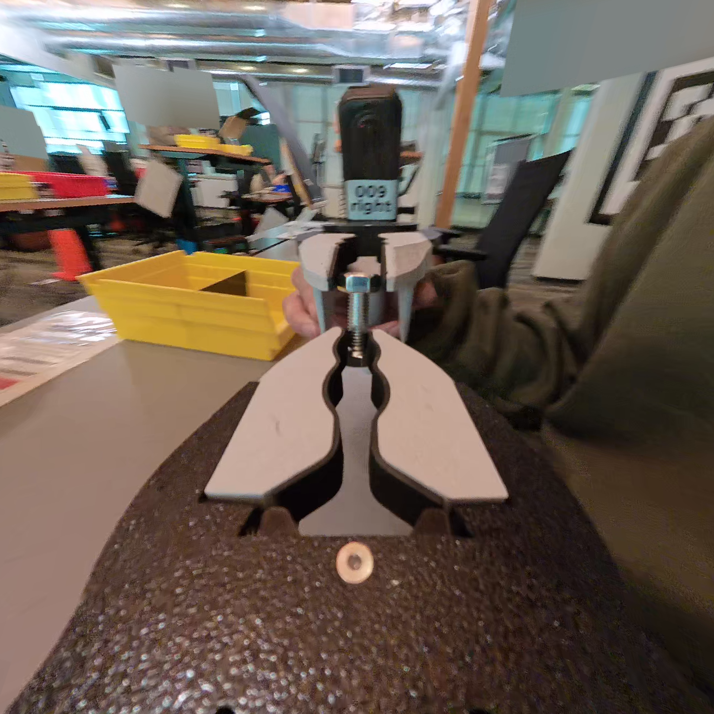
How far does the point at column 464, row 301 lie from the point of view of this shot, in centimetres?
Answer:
The point at column 464, row 301 sits 31 centimeters from the camera.
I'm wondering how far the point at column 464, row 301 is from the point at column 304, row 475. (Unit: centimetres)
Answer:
The distance of the point at column 304, row 475 from the point at column 464, row 301 is about 29 centimeters.
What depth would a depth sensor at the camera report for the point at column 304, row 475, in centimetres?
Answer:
In this image, the depth of the point at column 304, row 475 is roughly 7 centimeters.
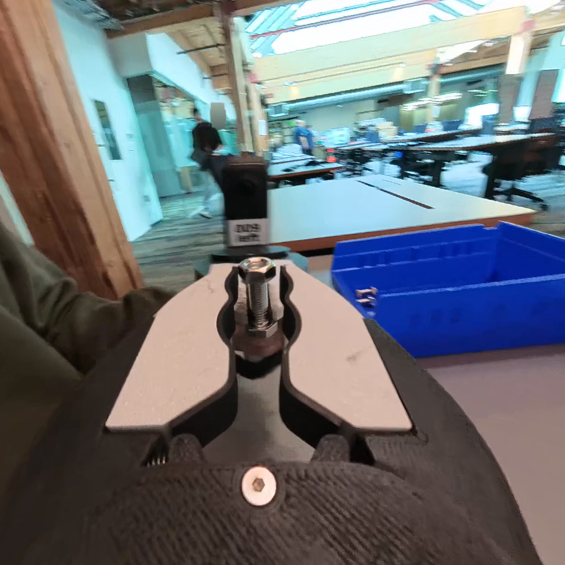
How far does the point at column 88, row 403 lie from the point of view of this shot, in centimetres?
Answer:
The point at column 88, row 403 sits 6 centimeters from the camera.
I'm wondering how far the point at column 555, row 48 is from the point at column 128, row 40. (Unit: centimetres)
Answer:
The distance of the point at column 128, row 40 from the point at column 555, row 48 is about 703 centimeters.
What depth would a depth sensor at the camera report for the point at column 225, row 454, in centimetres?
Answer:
In this image, the depth of the point at column 225, row 454 is roughly 28 centimeters.
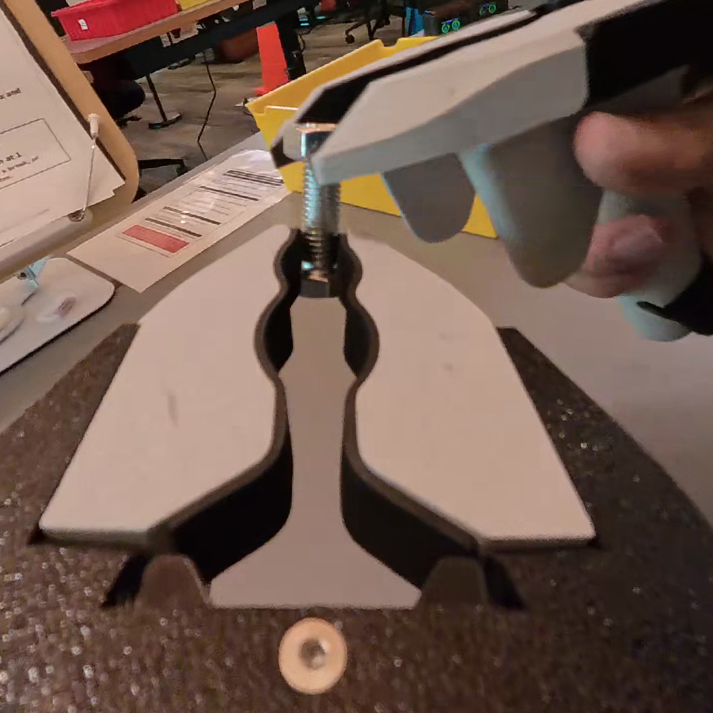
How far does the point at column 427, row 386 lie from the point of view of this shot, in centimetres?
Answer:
The point at column 427, row 386 sits 8 centimeters from the camera.
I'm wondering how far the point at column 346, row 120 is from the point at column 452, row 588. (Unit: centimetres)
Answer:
The distance of the point at column 452, row 588 from the point at column 346, row 120 is about 9 centimeters.
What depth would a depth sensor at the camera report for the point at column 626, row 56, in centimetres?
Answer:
In this image, the depth of the point at column 626, row 56 is roughly 10 centimeters.
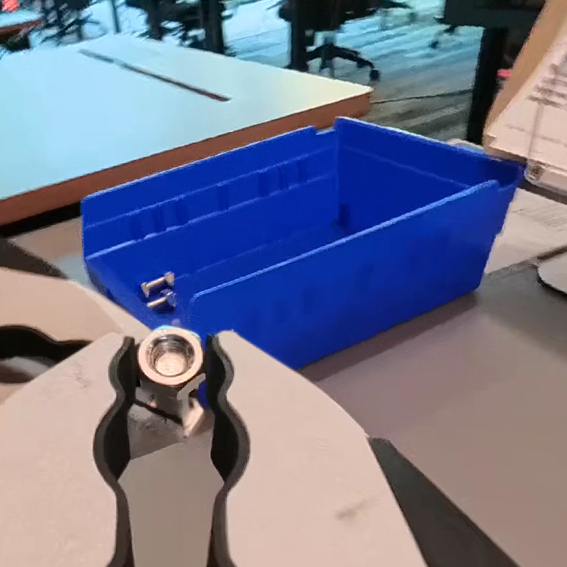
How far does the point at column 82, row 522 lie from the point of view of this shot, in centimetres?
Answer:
The point at column 82, row 522 sits 7 centimeters from the camera.
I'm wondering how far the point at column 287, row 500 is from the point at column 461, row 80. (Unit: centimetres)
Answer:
The distance of the point at column 461, row 80 from the point at column 287, row 500 is about 408 centimeters.
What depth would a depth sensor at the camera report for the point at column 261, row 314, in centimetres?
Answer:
In this image, the depth of the point at column 261, row 314 is roughly 37 centimeters.
